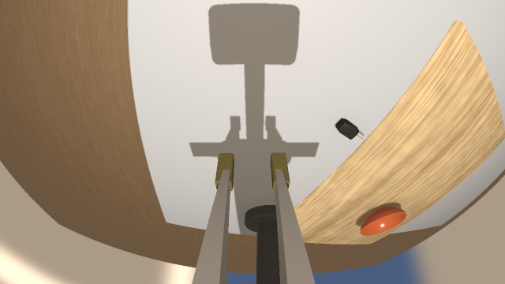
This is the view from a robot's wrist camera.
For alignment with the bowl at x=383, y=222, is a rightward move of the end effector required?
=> Yes
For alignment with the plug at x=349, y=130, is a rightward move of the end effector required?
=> Yes
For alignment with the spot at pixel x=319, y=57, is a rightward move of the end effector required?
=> Yes
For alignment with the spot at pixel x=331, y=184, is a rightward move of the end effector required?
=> Yes
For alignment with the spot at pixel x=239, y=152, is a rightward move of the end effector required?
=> No
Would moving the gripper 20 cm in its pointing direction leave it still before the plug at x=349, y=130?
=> No
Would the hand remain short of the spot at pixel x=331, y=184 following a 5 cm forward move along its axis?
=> Yes
